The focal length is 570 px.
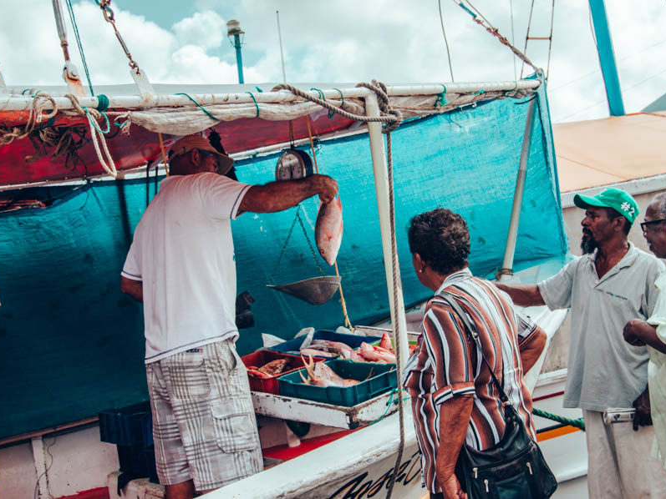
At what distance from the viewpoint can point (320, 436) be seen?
366 centimetres

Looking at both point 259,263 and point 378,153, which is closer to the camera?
point 378,153

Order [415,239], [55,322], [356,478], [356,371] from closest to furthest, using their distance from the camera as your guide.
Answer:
1. [415,239]
2. [356,478]
3. [356,371]
4. [55,322]

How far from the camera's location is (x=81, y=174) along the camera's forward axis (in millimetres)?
4341

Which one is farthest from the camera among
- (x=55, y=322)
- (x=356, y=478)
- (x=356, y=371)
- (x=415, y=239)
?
(x=55, y=322)

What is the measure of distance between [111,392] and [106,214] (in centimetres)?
130

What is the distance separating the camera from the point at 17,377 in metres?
3.86

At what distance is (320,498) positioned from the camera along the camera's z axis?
8.34 feet

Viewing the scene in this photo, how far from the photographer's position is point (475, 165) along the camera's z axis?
5.01 meters

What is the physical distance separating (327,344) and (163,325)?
129cm

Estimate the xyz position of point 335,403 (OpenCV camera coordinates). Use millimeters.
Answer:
(13, 765, 2846)

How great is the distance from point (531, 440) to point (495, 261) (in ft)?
10.4

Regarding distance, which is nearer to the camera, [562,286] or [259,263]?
[562,286]

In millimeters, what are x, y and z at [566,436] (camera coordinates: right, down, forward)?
(2024, 1628, 4943)

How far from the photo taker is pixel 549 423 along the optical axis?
191 inches

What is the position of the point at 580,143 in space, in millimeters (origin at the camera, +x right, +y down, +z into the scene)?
(3484, -1488, 8019)

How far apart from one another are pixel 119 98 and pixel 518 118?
3705mm

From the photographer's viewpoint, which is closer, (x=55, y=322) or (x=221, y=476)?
(x=221, y=476)

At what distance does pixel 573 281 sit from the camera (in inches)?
129

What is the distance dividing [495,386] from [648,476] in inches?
63.4

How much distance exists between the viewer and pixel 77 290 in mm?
4086

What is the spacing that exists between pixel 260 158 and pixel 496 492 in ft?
11.4

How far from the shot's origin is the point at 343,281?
194 inches
